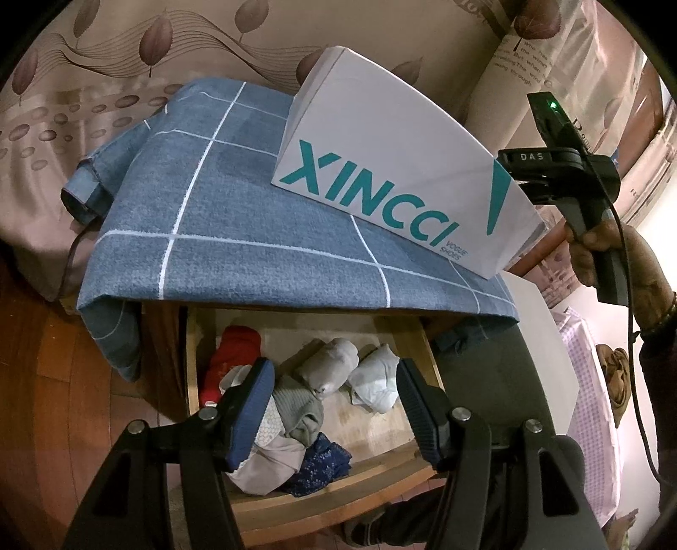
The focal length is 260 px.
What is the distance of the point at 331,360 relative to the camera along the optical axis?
13.27 inches

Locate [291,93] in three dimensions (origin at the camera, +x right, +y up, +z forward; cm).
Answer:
(-7.9, 37.1, 37.6)

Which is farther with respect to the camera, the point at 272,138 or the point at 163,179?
the point at 272,138

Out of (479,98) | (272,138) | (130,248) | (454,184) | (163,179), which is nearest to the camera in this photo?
(130,248)

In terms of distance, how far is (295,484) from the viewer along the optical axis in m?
0.200

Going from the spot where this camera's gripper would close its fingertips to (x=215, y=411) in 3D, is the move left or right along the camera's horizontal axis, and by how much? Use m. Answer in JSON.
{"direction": "left", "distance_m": 0.040}

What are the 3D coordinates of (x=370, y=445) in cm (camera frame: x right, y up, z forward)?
(5.4, -22.8, 33.6)

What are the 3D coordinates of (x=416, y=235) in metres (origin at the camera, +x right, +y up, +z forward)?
(0.077, 0.053, 0.231)

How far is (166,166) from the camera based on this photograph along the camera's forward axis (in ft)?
0.444

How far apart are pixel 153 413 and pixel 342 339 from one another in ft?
1.378

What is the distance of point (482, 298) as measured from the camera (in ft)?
0.804

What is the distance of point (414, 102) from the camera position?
5.07 inches

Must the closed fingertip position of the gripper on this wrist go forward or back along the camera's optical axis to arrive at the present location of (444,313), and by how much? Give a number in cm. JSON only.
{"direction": "forward", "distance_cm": 7.9}

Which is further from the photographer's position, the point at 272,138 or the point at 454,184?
the point at 272,138

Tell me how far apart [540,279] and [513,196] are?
1.514 metres

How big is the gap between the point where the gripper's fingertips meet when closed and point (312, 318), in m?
0.282

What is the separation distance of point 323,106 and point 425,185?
100mm

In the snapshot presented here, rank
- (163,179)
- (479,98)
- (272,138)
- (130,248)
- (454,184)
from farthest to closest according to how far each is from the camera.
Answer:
1. (479,98)
2. (272,138)
3. (454,184)
4. (163,179)
5. (130,248)

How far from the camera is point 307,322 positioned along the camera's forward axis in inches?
15.79

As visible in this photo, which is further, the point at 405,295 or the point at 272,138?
the point at 272,138

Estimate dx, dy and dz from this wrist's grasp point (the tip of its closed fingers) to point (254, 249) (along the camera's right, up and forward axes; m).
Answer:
(-0.042, 0.057, 0.001)

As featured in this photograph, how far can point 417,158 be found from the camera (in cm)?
16.6

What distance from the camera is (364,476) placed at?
238mm

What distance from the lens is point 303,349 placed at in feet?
1.224

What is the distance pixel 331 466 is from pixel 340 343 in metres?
0.175

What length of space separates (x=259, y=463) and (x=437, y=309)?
0.209 meters

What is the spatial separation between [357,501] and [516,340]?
14.33 inches
